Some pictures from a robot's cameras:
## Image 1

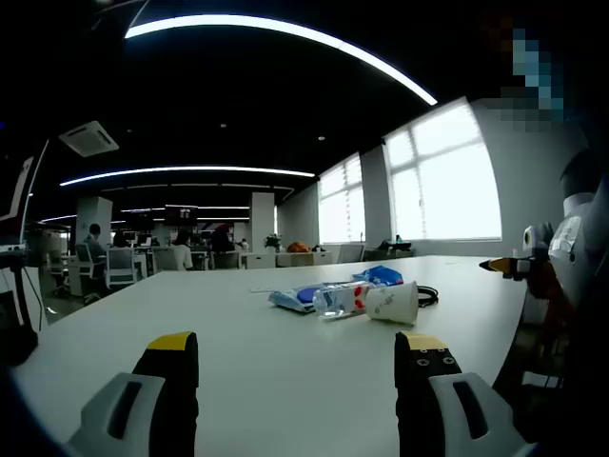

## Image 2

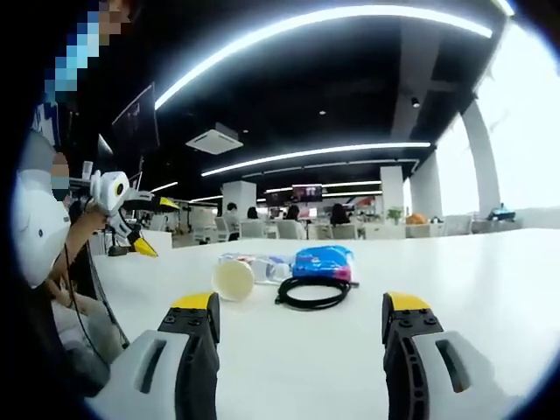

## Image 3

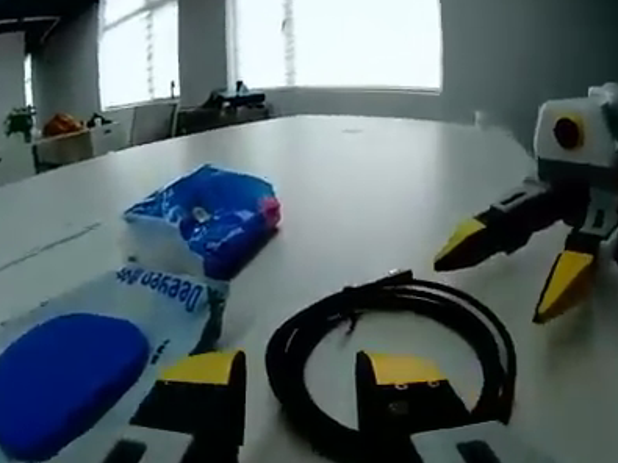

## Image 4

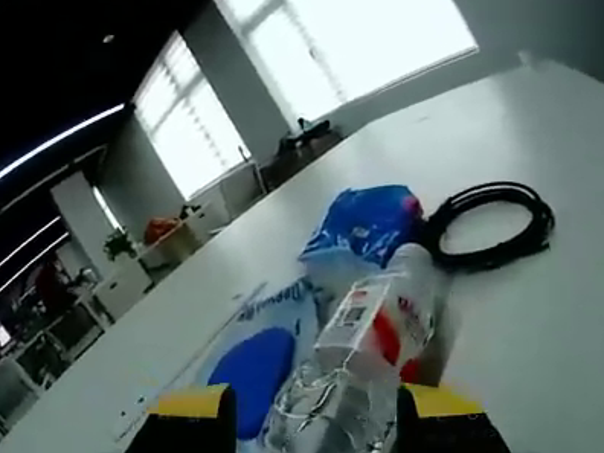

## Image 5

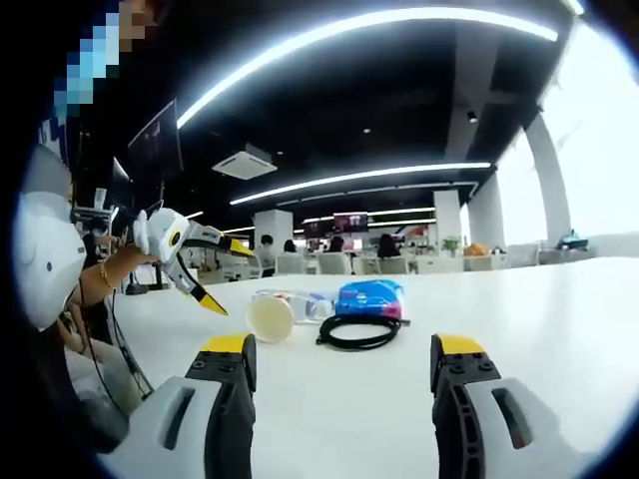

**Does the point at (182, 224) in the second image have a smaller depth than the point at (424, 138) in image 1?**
No.

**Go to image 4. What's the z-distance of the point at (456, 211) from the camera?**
1.1 feet.

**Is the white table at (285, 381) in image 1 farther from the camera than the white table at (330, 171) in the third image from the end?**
No.

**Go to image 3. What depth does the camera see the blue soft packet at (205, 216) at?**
0.9 feet.

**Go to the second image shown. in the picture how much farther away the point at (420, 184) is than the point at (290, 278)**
13.7 feet.

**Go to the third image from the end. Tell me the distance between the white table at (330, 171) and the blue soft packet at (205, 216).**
1.1 feet.

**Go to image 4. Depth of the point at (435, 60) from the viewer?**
6.7 feet.

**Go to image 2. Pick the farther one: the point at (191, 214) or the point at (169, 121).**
The point at (191, 214).

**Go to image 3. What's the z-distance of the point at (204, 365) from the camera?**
0.3 feet.

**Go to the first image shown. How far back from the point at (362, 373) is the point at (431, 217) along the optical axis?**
7.6 feet.

